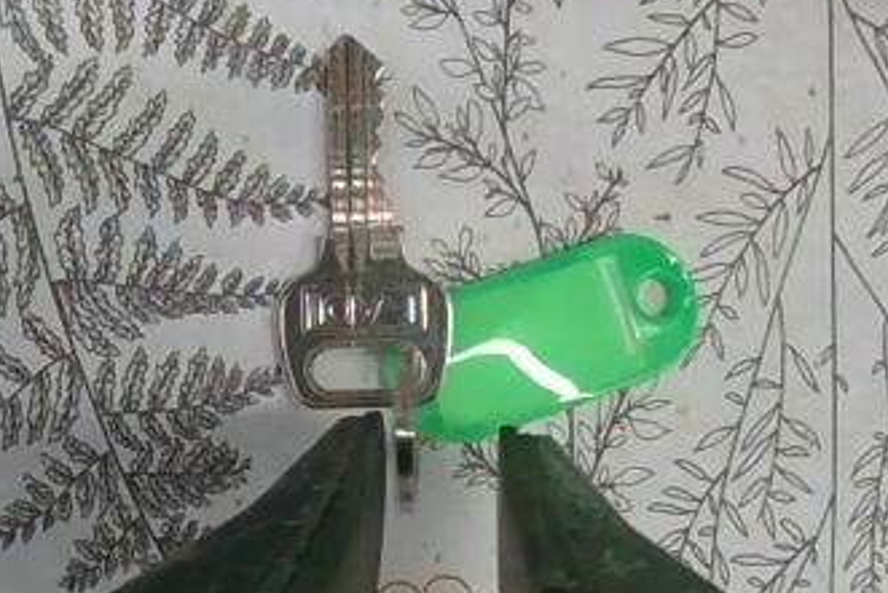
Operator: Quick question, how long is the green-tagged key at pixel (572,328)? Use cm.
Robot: Approximately 4.0 cm.
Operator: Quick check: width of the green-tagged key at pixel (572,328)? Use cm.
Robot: Approximately 2.2 cm.
